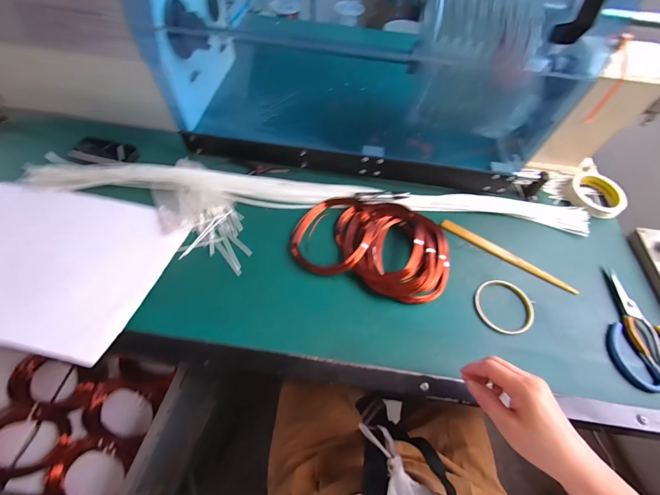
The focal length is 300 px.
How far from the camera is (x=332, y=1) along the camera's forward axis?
2204mm

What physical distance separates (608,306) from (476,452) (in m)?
0.318

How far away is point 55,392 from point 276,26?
3.796 ft

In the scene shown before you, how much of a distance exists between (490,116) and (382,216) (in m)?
0.344

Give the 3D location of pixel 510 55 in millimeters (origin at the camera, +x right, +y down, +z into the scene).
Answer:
(281, -298, 459)

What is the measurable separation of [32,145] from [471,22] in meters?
0.810

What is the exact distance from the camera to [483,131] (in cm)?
63.4

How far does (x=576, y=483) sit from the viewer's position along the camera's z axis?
25.3cm

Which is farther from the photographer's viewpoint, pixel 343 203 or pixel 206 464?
pixel 206 464

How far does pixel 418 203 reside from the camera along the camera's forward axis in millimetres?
538

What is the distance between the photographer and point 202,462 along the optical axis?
887 millimetres

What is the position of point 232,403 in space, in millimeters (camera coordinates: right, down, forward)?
(-326, 523, 990)

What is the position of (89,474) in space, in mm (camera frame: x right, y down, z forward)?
(-493, 466, 607)

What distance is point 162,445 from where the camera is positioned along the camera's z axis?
59.5cm

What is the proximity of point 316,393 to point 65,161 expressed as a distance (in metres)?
0.659

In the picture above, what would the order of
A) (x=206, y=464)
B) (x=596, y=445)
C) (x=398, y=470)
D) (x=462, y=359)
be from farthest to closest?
(x=596, y=445) > (x=206, y=464) > (x=462, y=359) > (x=398, y=470)

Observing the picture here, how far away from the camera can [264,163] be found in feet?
1.856

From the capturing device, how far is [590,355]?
1.418ft

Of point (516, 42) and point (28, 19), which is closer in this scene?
point (516, 42)

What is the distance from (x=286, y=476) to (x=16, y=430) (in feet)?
2.041

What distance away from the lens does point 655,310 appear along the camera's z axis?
47.0 centimetres

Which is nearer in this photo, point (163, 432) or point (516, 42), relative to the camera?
point (516, 42)

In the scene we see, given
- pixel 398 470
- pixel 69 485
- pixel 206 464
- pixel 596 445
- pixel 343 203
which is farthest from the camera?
pixel 596 445
